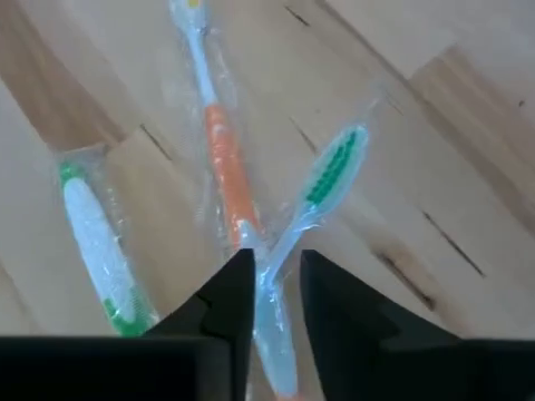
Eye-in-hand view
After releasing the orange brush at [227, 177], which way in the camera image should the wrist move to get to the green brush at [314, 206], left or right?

right

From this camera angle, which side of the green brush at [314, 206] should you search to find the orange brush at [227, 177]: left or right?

left

